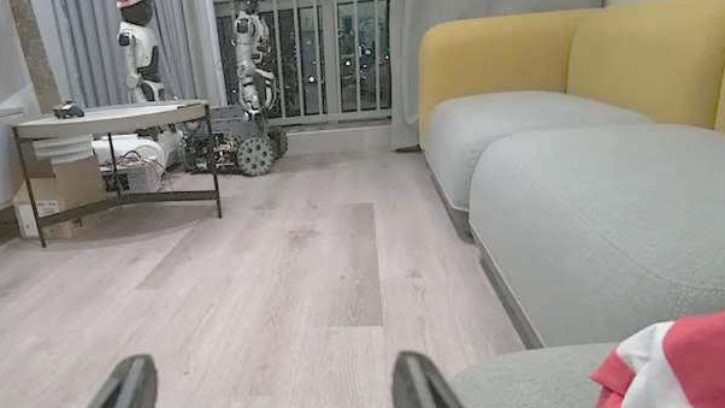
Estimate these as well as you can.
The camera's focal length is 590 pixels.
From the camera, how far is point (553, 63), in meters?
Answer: Point (553, 63) sits about 2.810 meters away.
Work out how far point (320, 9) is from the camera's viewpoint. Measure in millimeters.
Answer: About 3838 millimeters from the camera.
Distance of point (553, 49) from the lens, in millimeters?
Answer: It's roughly 2801 millimeters from the lens.
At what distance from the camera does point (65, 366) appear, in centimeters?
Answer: 125.1 centimeters, roughly.
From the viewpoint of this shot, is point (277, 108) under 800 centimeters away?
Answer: Yes
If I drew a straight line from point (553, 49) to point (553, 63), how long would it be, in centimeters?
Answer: Around 5.4 centimeters, point to point.
